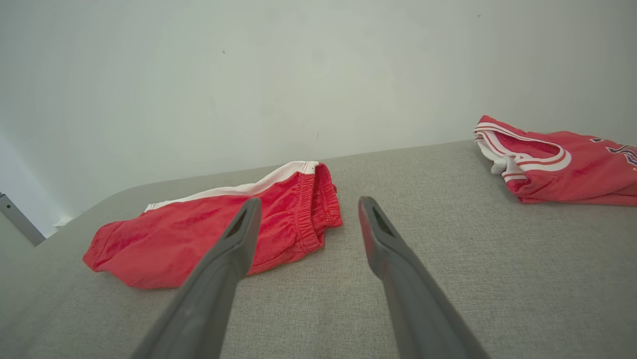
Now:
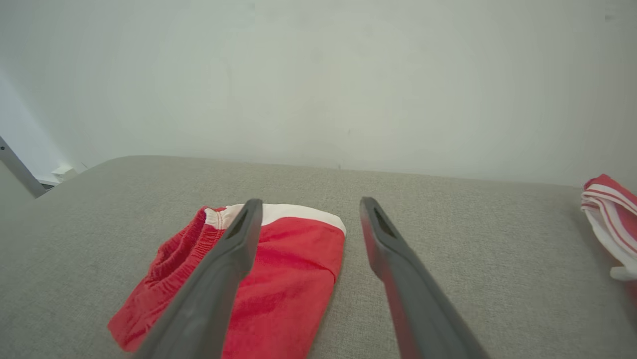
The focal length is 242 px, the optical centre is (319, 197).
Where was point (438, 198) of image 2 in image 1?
[381, 158]
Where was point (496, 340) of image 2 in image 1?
[414, 217]
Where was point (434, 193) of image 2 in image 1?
[378, 157]
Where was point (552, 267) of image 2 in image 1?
[455, 177]
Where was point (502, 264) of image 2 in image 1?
[421, 182]
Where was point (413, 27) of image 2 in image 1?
[345, 47]
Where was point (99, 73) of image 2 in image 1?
[96, 120]
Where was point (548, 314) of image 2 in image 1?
[449, 199]
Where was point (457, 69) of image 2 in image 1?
[384, 72]
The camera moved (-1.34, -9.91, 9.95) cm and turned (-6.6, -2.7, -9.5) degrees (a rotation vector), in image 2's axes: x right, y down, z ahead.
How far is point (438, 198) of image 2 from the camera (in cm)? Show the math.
In image 1: (381, 158)
Lens distortion: small
With the camera's turn undone = (381, 158) rotated by (6.6, 2.7, 9.5) degrees = (403, 140)
Disparity in y = 140 - 198 = -58 px
Pixels from centre = 140 - 197 = -57 px
Depth = (focal length * move down - pixels from centre * move ahead) / disparity = (242 * (-9.91) - (-57) * 9.95) / (-58) = (-2398.22 - (-567.15)) / (-58) = -1831.07 / (-58) = 31.6 cm
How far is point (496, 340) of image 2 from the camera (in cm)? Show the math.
In image 1: (414, 217)
Lens distortion: small
With the camera's turn undone = (414, 217) rotated by (6.6, 2.7, 9.5) degrees = (424, 206)
Disparity in y = 206 - 340 = -134 px
Pixels from centre = 206 - 197 = 9 px
Depth = (focal length * move down - pixels from centre * move ahead) / disparity = (242 * (-9.91) - 9 * 9.95) / (-134) = (-2398.22 - 89.55) / (-134) = -2487.77 / (-134) = 18.6 cm
